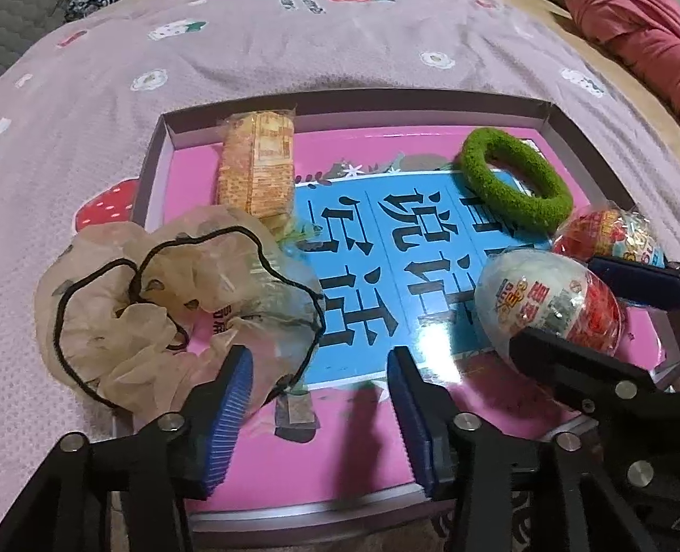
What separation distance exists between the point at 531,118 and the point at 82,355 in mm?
326

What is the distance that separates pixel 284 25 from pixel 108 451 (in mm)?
408

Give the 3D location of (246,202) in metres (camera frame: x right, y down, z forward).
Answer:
(-0.043, -0.034, 0.158)

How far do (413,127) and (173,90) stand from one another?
19.5cm

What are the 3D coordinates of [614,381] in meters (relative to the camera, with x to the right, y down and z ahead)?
(0.082, 0.032, 0.077)

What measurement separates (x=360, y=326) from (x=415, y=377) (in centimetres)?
5.7

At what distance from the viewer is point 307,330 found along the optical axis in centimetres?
14.2

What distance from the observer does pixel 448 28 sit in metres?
0.342

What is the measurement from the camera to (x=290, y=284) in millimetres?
138

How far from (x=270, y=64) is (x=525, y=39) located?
388mm

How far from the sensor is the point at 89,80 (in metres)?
0.253

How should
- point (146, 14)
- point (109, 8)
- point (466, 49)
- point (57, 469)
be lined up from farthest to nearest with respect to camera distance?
point (109, 8), point (146, 14), point (466, 49), point (57, 469)

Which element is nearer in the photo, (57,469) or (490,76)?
(57,469)

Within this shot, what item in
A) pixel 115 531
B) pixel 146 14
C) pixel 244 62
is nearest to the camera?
pixel 115 531

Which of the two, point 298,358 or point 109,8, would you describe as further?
point 109,8

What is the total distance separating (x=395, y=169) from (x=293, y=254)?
0.087 m

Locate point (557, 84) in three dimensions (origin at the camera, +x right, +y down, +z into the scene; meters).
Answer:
(0.254, -0.216, 0.300)

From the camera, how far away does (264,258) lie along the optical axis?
0.133 meters

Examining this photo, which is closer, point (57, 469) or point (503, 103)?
point (57, 469)

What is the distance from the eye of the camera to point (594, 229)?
14.8cm

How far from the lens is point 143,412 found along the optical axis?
10.4cm

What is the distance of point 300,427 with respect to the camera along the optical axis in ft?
0.432

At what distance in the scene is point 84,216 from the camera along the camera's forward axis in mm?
175
